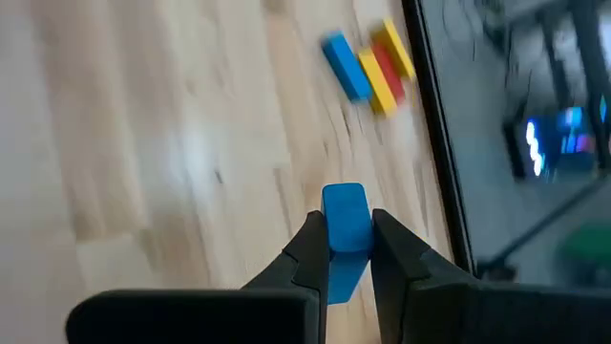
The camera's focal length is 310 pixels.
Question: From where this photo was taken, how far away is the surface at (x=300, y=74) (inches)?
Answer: 12.7 inches

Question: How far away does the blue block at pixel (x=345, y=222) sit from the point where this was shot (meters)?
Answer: 0.093 meters

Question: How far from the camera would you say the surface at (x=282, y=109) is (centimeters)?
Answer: 30.6 centimeters

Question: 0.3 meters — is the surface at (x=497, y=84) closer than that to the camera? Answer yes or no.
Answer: no

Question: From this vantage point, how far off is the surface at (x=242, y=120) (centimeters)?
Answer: 28.0 centimeters

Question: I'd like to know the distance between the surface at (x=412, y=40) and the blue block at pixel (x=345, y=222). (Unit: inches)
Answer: 17.0 inches

